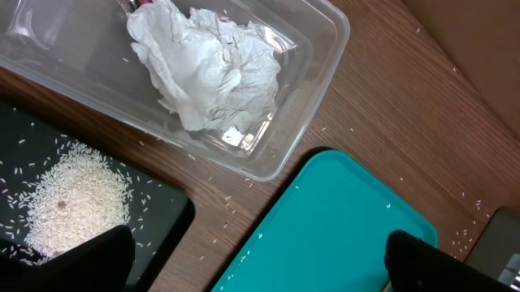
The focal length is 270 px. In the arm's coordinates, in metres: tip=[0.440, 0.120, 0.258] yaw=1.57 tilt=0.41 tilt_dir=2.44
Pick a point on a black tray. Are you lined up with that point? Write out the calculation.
Black tray: pixel (168, 216)
Spot straight below the gripper: (207, 143)
Offset right in the image ≈ -0.051 m
Offset up in the image ≈ -0.096 m
Image right, in the arm's axes = (cos(yaw), sin(yaw)) = (cos(1.57), sin(1.57)) = (0.001, 1.000)
Image up, in the arm's axes = (-sin(yaw), cos(yaw)) = (-1.000, 0.001)
Move = offset right × image right + offset up × image up = -0.051 × (0.001, 1.000) + (-0.096) × (-1.000, 0.001) = (0.096, -0.051) m
Goal = tip + move = (0.440, 0.120) + (0.096, -0.051) = (0.536, 0.069) m
Length of the move = √(0.096² + (-0.051)²) = 0.109 m
Lined up (within 0.02 m)? 0.109 ≥ 0.02, so no
